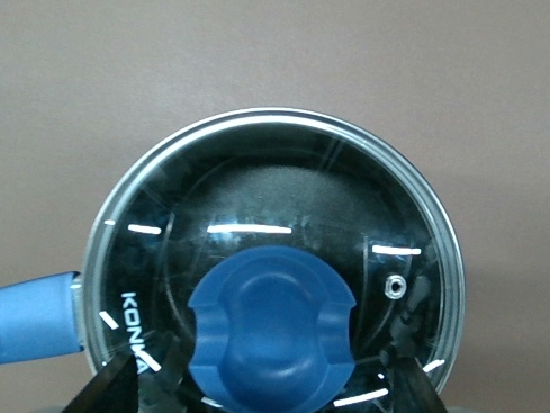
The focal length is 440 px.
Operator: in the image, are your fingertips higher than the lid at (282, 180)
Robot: no
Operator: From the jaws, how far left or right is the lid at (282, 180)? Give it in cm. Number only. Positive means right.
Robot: 0.4
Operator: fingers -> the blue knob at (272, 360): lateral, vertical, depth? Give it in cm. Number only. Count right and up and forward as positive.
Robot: [0.3, 0.6, -1.0]
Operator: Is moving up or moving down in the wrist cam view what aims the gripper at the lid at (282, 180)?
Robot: up
